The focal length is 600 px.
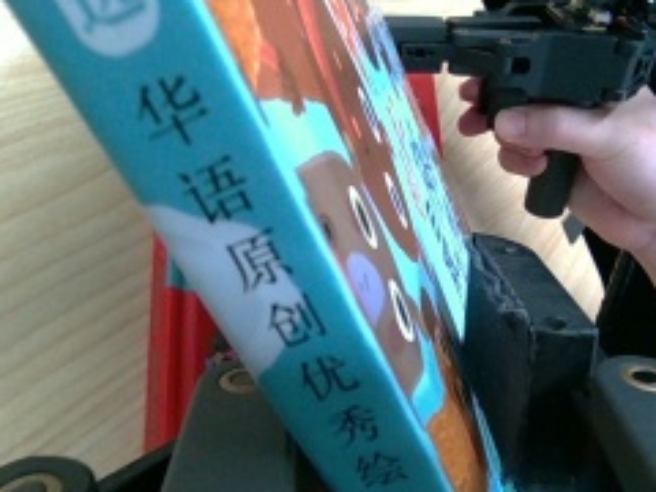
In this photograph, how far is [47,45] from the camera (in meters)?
0.05

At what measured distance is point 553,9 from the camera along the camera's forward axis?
0.30 meters

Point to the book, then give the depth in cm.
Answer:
(277, 266), 5.4 cm

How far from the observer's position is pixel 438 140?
1.165 feet

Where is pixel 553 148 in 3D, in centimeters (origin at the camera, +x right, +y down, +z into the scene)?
(11.9, -5.1, 31.1)

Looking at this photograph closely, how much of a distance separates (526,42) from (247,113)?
0.851 feet

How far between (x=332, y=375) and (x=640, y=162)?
29.7 centimetres

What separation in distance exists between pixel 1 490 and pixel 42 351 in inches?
4.51

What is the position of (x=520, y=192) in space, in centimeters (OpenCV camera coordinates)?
(14.6, -4.0, 44.6)

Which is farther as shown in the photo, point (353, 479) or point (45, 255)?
point (45, 255)

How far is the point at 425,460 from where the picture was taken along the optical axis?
64 millimetres

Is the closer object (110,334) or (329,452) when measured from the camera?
(329,452)

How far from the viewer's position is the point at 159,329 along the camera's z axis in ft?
0.62

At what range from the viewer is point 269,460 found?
0.203 feet

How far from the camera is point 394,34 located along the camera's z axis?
0.932ft

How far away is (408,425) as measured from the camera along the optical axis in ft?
0.20

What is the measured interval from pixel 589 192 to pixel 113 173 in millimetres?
263

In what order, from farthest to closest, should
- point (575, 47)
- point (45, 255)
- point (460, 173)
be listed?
1. point (460, 173)
2. point (575, 47)
3. point (45, 255)
